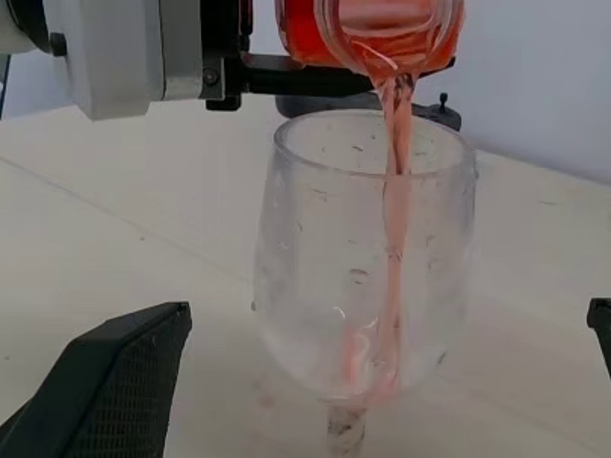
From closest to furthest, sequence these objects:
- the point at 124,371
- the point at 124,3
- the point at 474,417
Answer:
the point at 124,371
the point at 124,3
the point at 474,417

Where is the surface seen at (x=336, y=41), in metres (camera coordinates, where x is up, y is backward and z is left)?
(0.050, -0.163, -0.009)

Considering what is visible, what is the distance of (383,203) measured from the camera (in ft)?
0.524

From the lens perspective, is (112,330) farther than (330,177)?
No

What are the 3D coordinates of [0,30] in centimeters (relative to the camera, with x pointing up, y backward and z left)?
(6.0, -18.8, 9.2)

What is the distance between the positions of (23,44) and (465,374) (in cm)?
27.1

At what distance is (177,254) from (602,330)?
1.236 feet

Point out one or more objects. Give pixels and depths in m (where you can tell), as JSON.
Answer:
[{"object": "bottle", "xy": [369, 5]}, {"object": "orange-red drink", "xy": [390, 195], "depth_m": 0.159}, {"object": "wine glass", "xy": [309, 304]}]

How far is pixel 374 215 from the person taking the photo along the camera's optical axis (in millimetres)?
161

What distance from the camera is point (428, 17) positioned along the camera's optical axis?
0.537 ft

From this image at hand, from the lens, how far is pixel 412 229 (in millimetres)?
164

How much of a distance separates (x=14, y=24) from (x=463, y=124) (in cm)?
58.6

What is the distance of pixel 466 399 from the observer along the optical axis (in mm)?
317

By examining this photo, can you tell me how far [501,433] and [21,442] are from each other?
0.279 m

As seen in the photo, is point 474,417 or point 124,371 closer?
point 124,371

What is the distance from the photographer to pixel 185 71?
0.168m

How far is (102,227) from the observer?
0.482 m

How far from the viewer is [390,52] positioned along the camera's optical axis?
165mm
